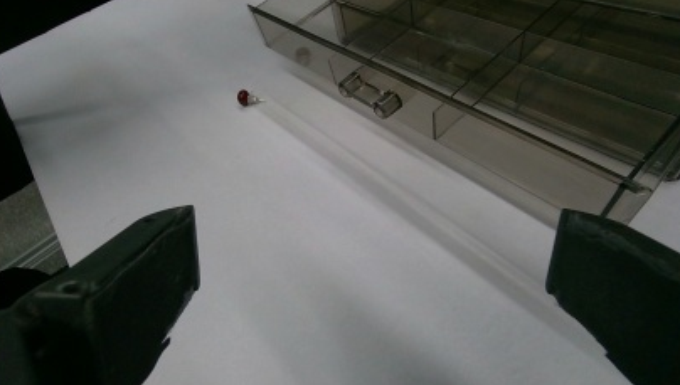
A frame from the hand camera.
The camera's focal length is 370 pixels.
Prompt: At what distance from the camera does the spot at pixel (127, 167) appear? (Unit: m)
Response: 0.261 m

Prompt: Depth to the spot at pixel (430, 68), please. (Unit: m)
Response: 0.234 m

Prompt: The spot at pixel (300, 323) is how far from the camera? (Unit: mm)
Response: 168 mm

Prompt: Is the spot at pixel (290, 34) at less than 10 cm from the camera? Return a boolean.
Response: false

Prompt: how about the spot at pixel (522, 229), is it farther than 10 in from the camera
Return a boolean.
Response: false

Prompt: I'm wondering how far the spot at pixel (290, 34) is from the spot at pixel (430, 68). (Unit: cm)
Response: 9.1 cm

